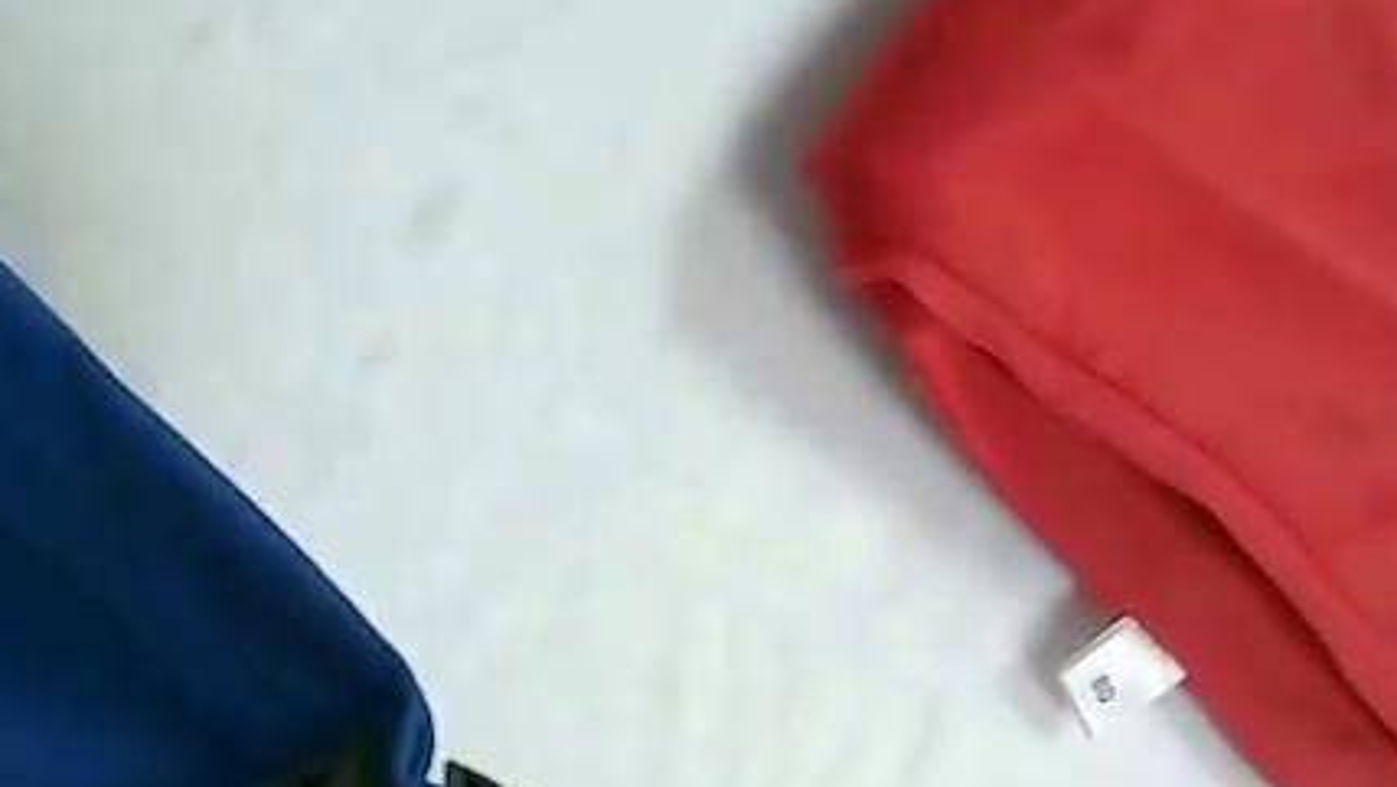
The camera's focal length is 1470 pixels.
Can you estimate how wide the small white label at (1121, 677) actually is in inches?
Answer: 0.6 inches
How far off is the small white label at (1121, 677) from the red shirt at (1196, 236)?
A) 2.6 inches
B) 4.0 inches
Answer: A
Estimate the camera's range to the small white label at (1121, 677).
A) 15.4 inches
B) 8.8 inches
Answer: B
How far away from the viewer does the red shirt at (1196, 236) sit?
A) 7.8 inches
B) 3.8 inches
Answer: A
